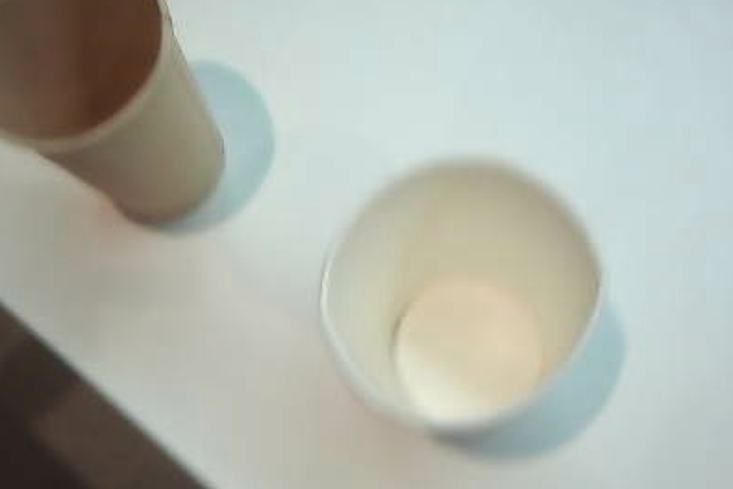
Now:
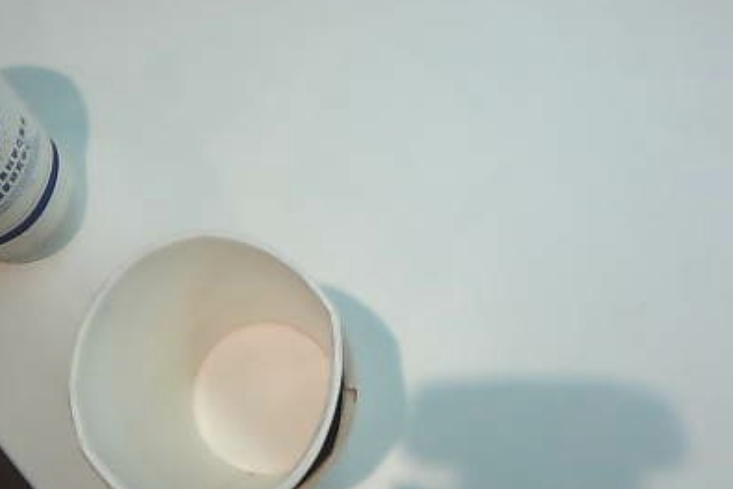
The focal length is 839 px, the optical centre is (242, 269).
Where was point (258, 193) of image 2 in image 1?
hidden
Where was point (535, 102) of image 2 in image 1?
out of view
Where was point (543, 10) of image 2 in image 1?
out of view
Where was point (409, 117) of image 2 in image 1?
out of view
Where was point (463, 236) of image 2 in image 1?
out of view
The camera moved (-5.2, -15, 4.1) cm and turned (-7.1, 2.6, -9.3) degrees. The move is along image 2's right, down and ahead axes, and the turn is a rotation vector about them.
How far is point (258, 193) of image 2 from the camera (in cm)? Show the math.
Match in image 1: hidden, so can't triangulate
Depth ≈ 33.3 cm
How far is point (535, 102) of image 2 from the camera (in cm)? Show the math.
Match in image 1: out of view, so can't triangulate
Depth ≈ 31.8 cm
